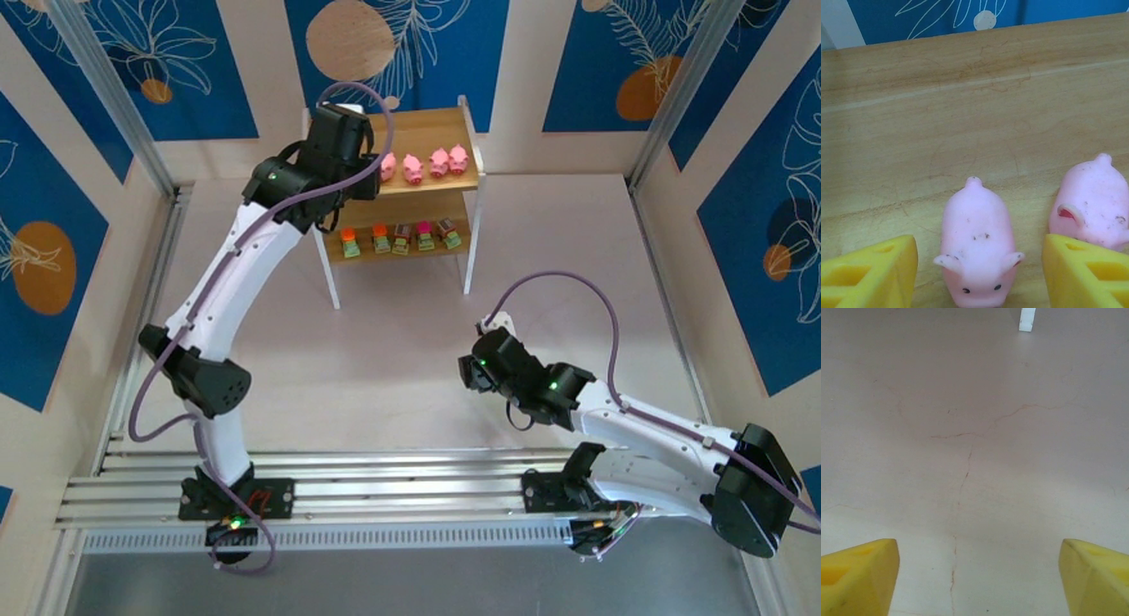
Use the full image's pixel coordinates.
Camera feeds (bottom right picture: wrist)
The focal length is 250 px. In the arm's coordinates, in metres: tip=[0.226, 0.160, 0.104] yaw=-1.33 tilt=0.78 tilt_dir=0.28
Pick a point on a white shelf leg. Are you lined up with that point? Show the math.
White shelf leg: pixel (1026, 319)
Going straight down, the gripper lands at: (983, 548)
Gap right in the image ≈ 0.038 m
Gap up in the image ≈ 0.191 m
Image right, in the arm's axes = (cos(yaw), sin(yaw)) = (cos(-1.33), sin(-1.33)) = (0.238, -0.971)
Image up, in the arm's axes = (-sin(yaw), cos(yaw)) = (0.971, 0.238)
Move = gap right × image right + gap up × image up = 0.038 × (0.238, -0.971) + 0.191 × (0.971, 0.238) = (0.195, 0.009) m
Target = tip + move = (0.226, 0.160) + (0.195, 0.009) = (0.421, 0.169) m
Length of the move = √(0.195² + 0.009²) = 0.195 m
Lined up (within 0.02 m)? 0.195 ≥ 0.02, so no
